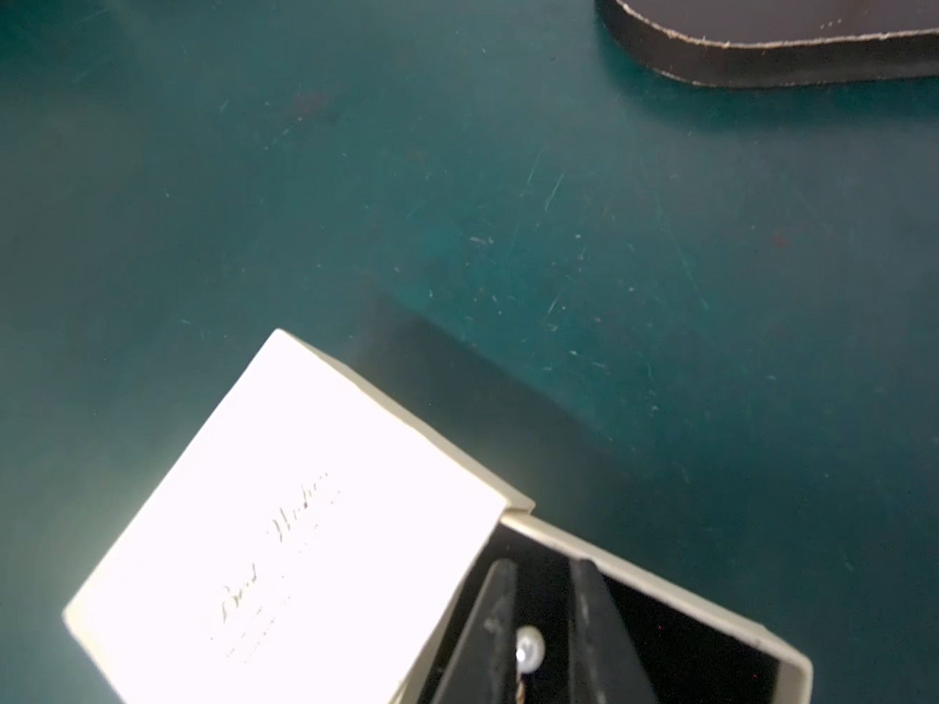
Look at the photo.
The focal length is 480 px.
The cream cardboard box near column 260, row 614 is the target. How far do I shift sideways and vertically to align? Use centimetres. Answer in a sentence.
Before approaching the cream cardboard box, the arm must first move 6.2cm left and 1.8cm down.
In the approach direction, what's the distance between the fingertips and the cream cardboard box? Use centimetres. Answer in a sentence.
The remaining forward travel before the fingers are even with the cream cardboard box is 0.7cm.
